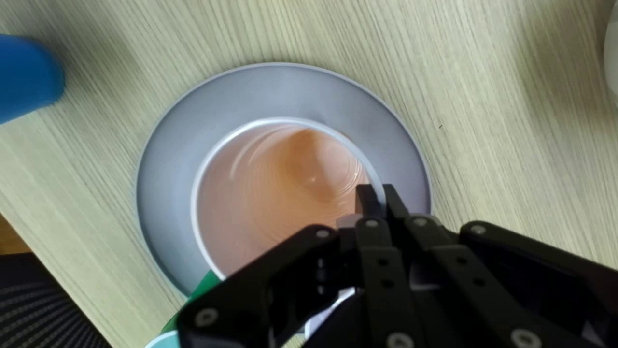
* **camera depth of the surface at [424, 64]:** 0.283 metres
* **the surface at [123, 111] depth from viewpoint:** 0.307 metres
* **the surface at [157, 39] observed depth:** 0.286 metres
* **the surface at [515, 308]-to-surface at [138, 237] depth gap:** 0.269 metres
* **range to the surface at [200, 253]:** 0.341 metres
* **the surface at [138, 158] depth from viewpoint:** 0.321 metres
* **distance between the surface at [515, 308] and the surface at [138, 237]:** 0.346 metres
